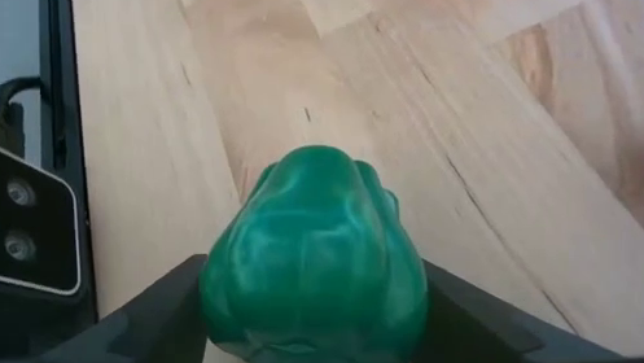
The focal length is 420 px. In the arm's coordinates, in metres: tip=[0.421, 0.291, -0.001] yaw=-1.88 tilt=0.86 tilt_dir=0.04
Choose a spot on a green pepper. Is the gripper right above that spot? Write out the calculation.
Green pepper: pixel (314, 265)
Going straight down, the gripper lands at: (305, 265)
Offset right in the image ≈ 0.012 m
Offset up in the image ≈ -0.010 m
Image right, in the arm's axes = (cos(yaw), sin(yaw)) = (cos(-1.88), sin(-1.88)) = (-0.304, -0.953)
Image up, in the arm's axes = (-sin(yaw), cos(yaw)) = (0.953, -0.304)
Move = offset right × image right + offset up × image up = 0.012 × (-0.304, -0.953) + (-0.010) × (0.953, -0.304) = (-0.013, -0.008) m
New position = tip + move = (0.421, 0.291) + (-0.013, -0.008) = (0.408, 0.283) m
Length of the move = √((-0.013)² + (-0.008)²) = 0.015 m
Lined up (within 0.02 m)? 0.015 < 0.02, so yes
